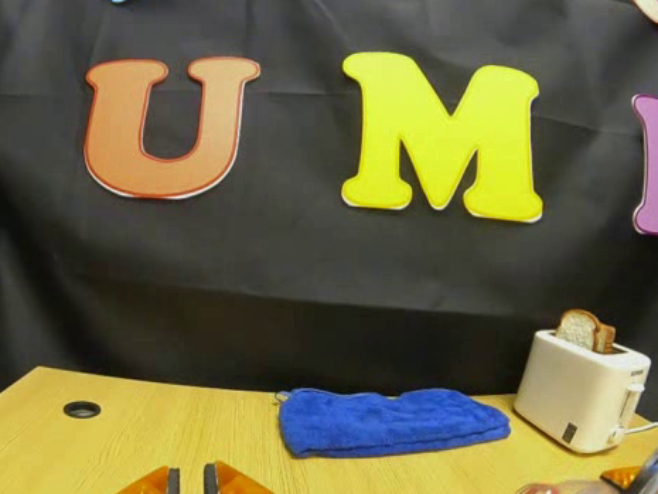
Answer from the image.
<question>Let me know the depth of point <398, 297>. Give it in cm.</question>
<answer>~67.9 centimetres</answer>
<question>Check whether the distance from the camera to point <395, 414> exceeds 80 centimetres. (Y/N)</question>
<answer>N</answer>
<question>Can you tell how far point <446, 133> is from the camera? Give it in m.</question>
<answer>~0.704 metres</answer>
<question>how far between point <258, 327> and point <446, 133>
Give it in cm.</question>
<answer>~46.0 centimetres</answer>
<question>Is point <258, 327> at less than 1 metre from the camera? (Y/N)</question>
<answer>Y</answer>
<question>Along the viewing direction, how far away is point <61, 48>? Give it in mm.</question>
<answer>~678 millimetres</answer>
